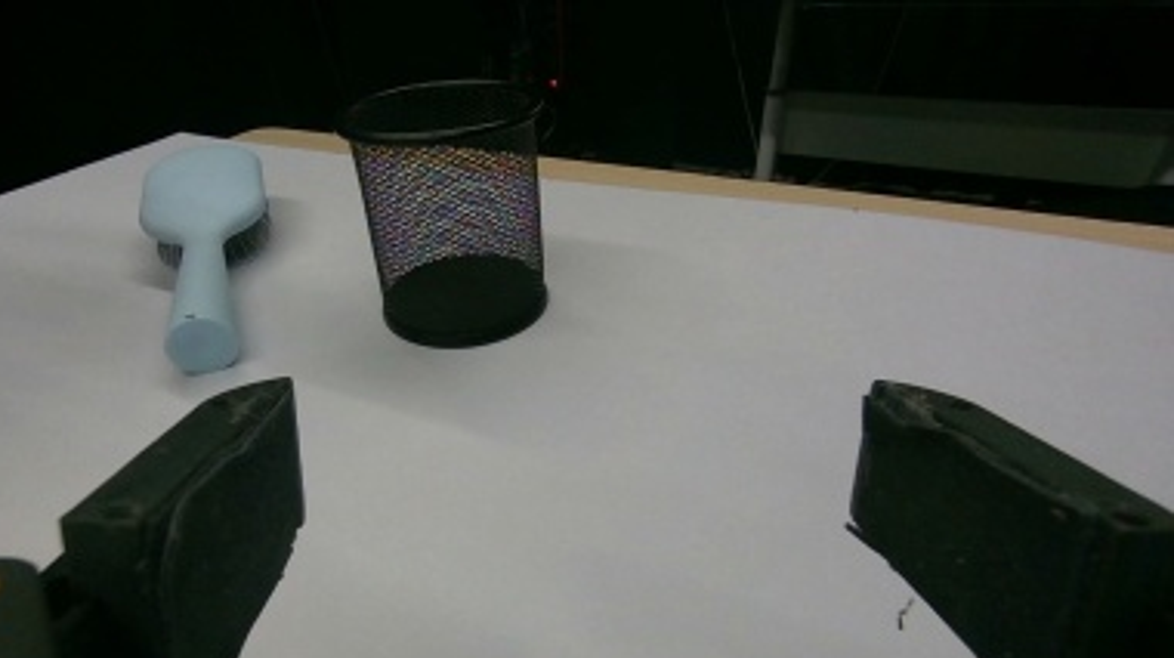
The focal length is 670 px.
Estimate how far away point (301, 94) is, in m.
1.612
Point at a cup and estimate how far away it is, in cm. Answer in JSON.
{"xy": [461, 211], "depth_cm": 27.4}
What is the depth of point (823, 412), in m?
0.256
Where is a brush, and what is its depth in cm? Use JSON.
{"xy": [202, 233], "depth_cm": 36.5}
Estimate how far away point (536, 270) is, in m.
0.315
